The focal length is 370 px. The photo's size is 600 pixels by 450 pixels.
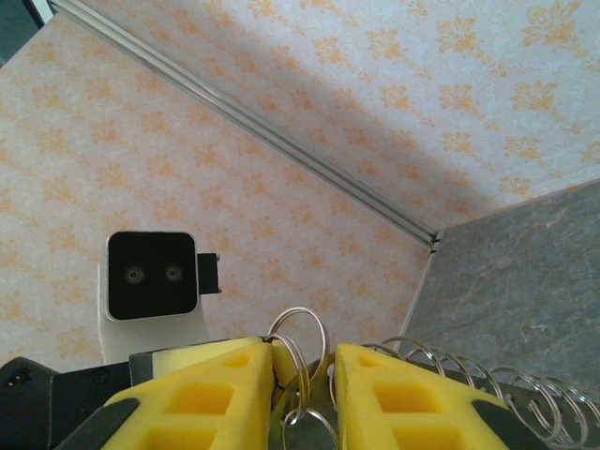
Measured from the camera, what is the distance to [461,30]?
42.2 centimetres

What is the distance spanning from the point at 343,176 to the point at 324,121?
0.160 meters

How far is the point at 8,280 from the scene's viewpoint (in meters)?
0.624

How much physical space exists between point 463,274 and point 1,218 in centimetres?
82.3

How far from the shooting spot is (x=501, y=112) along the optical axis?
49.2 cm

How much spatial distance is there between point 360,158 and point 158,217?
41.9cm

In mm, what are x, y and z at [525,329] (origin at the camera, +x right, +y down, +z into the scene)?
(287, 139, 470)

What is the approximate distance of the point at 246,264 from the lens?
0.749 m

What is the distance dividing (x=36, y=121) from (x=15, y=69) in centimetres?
10.9

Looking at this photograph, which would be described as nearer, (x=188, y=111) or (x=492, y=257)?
(x=492, y=257)

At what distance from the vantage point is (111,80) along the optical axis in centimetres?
73.8

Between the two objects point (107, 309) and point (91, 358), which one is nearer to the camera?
point (107, 309)

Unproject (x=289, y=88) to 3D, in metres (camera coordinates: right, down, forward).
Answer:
(-0.026, -0.241, 0.662)

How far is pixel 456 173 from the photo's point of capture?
25.42 inches

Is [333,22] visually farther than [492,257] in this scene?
No

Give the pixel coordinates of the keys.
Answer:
(308, 424)

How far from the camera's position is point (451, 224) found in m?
0.797

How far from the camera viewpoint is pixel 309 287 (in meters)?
0.780
